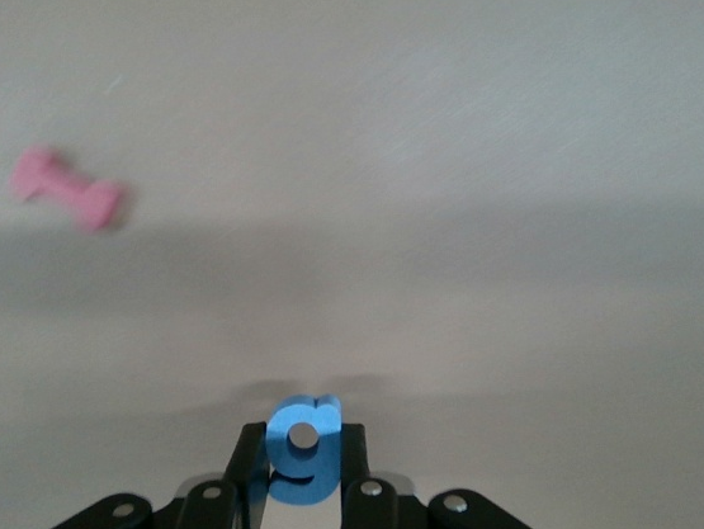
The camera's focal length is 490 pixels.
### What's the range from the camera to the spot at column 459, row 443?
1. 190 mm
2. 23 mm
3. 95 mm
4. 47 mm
1

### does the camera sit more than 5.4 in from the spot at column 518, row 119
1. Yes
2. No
1

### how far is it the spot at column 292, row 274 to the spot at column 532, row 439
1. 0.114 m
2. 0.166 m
1

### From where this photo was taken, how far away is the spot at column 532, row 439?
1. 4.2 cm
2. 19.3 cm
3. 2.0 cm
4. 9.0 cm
2

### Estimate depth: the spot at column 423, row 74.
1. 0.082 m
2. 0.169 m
2

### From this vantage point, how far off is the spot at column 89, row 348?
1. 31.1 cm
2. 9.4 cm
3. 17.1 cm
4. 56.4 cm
3

